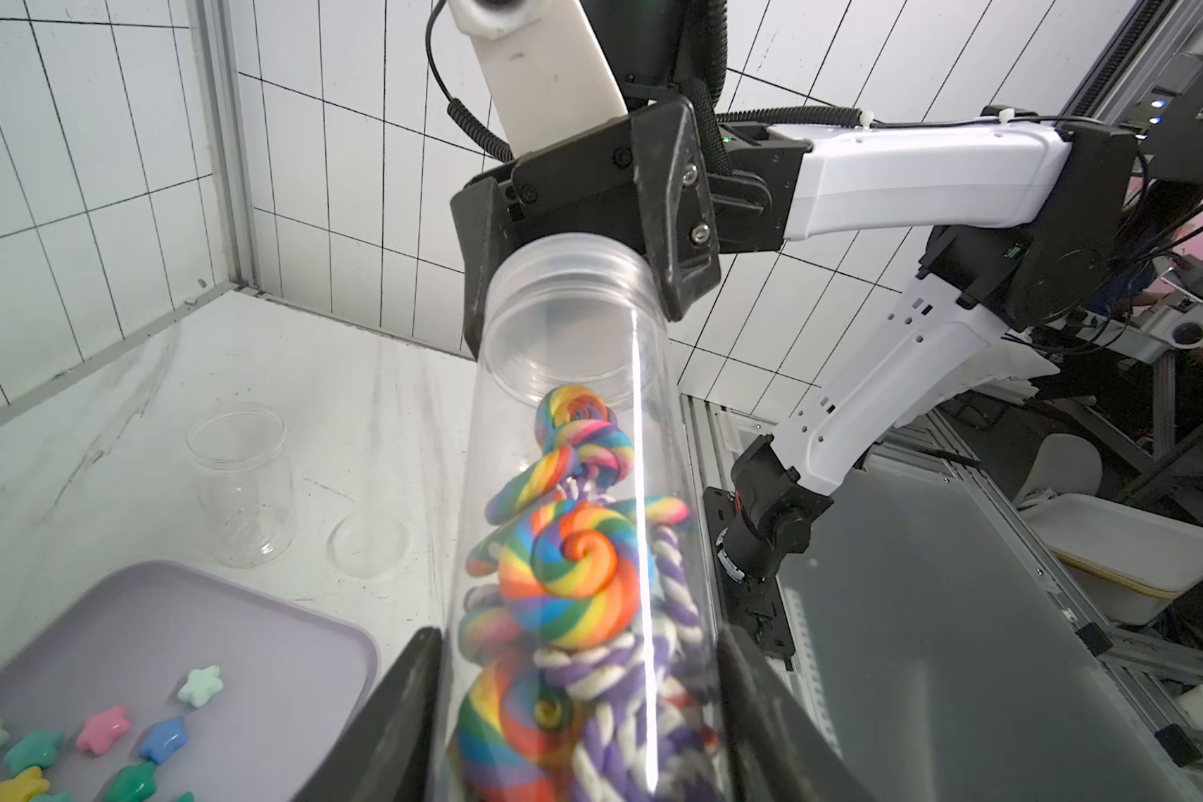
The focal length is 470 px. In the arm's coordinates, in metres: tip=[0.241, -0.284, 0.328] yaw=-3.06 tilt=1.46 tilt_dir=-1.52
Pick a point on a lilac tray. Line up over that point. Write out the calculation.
Lilac tray: at (162, 621)
Spot straight below the gripper: (574, 650)
Offset right in the image ≈ -0.240 m
Offset up in the image ≈ 0.151 m
Image right, in the arm's axes = (cos(yaw), sin(yaw)) = (cos(-3.06), sin(-3.06)) = (-0.997, -0.082)
Image up, in the arm's axes = (-sin(yaw), cos(yaw)) = (0.082, -0.997)
Move = offset right × image right + offset up × image up = -0.240 × (-0.997, -0.082) + 0.151 × (0.082, -0.997) = (0.252, -0.131) m
New position = tip + move = (0.241, -0.284) + (0.252, -0.131) = (0.493, -0.415) m
Distance to move = √(0.252² + (-0.131)²) = 0.284 m
Lined up to begin with (within 0.02 m)? 0.284 ≥ 0.02, so no
